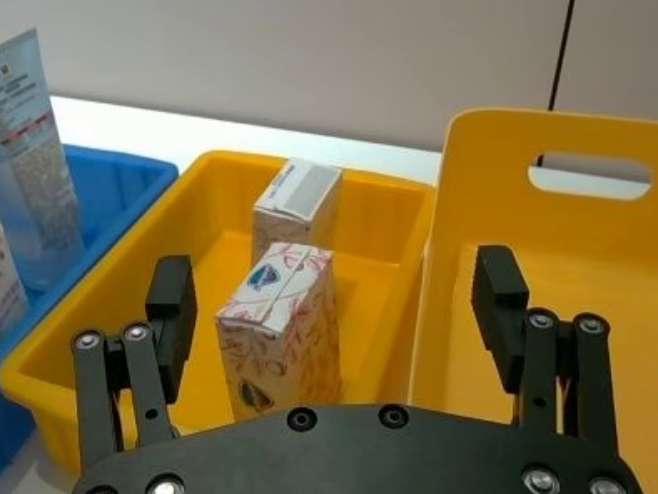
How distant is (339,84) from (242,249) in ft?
0.649

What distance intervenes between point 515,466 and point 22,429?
0.315m

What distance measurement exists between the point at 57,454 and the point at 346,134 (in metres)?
0.392

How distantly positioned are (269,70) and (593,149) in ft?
1.041

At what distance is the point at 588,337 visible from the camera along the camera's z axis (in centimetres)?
15.4

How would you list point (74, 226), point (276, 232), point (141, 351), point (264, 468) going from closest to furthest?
point (264, 468), point (141, 351), point (276, 232), point (74, 226)

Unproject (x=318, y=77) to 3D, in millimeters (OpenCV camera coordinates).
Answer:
(-10, -155, 592)

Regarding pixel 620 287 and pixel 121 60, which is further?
pixel 121 60

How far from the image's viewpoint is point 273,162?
0.455m

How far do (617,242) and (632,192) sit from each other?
0.148 m

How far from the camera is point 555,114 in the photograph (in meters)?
0.383

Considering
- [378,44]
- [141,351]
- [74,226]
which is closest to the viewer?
[141,351]

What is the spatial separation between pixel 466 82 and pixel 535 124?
173 millimetres

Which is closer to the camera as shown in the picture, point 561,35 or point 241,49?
point 561,35

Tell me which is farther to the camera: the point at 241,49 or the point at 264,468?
the point at 241,49

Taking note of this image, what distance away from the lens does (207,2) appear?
572mm

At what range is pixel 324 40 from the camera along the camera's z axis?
0.563 metres

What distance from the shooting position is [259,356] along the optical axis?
0.924 ft

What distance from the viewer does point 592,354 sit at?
0.152 metres

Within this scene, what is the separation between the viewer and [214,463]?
0.116 m

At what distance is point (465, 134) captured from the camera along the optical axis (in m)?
0.394

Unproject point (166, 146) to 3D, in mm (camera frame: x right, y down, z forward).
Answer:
(-158, -98, 626)

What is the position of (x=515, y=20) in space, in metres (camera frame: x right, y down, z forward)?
(0.144, -0.175, 0.498)
